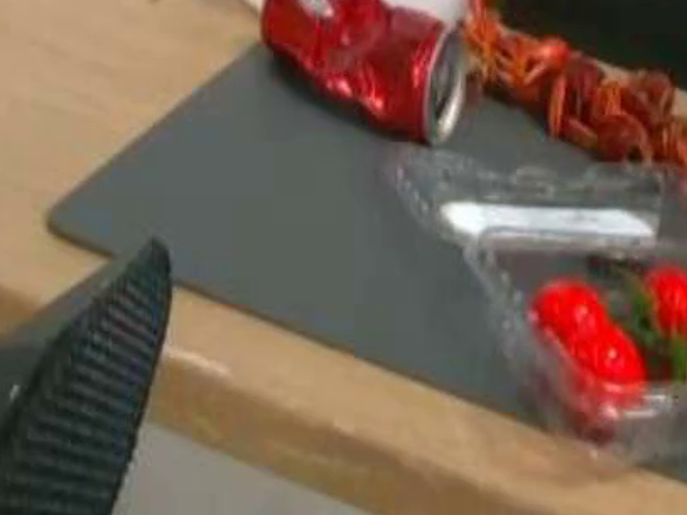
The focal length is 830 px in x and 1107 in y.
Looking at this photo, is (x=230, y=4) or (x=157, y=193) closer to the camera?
(x=157, y=193)

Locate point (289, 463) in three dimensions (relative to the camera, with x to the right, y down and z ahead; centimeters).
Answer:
(-1.6, 5.0, 27.6)

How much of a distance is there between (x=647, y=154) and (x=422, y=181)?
17.7 centimetres

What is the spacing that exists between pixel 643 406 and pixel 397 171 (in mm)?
165

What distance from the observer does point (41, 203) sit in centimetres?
32.9

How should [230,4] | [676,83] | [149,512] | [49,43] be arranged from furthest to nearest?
[149,512] → [676,83] → [230,4] → [49,43]

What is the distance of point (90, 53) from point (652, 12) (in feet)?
1.636

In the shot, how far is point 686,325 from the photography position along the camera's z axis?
0.327 meters

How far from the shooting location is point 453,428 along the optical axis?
27.9cm

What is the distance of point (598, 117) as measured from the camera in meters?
0.522

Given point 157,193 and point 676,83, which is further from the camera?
point 676,83

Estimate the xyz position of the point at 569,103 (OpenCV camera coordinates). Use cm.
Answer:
(15.3, -7.6, 53.3)

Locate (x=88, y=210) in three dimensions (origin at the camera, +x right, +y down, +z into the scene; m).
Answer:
(-0.097, -0.014, 0.331)

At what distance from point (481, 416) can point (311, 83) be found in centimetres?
24.7

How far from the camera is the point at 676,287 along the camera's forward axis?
336 millimetres

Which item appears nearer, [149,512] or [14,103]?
[14,103]

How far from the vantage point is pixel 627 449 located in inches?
10.78

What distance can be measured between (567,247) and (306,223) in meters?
0.113

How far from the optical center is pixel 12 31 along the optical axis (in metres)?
0.460

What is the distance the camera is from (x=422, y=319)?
1.067 feet

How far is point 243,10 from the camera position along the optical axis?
592mm

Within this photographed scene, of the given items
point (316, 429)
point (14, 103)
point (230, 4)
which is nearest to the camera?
point (316, 429)

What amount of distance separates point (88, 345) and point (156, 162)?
0.289 m
